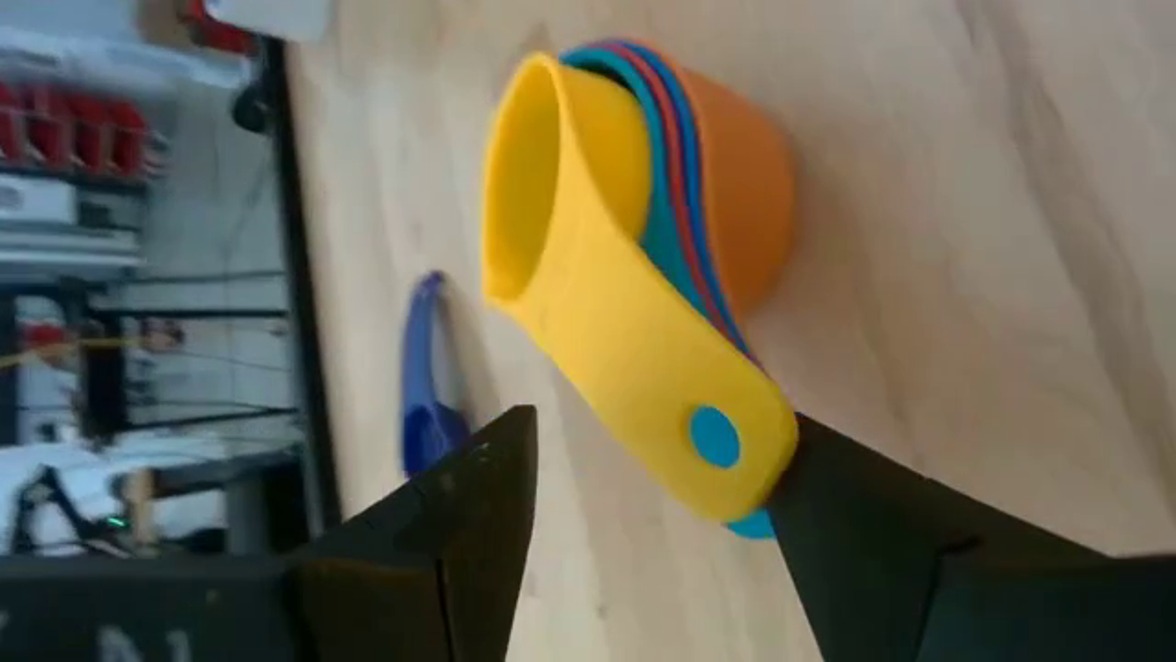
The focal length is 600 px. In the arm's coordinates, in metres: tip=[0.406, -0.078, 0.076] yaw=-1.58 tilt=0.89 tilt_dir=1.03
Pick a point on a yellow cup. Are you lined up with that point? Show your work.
Yellow cup: at (655, 368)
Going straight down, the gripper lands at: (675, 437)
Gap right in the picture: about -0.004 m
Gap up in the picture: about 0.014 m
Picture right, in the arm's axes = (cos(yaw), sin(yaw)) = (cos(-1.58), sin(-1.58)) = (-0.009, -1.000)
Picture up, in the arm's axes = (-sin(yaw), cos(yaw)) = (1.000, -0.009)
Move = gap right * picture right + gap up * picture up = -0.004 * (-0.009, -1.000) + 0.014 * (1.000, -0.009) = (0.014, 0.004) m
Goal = tip + move = (0.406, -0.078) + (0.014, 0.004) = (0.420, -0.074) m
Length of the move = sqrt(0.014^2 + 0.004^2) = 0.015 m
Lined up (within 0.02 m)? 0.015 < 0.02, so yes
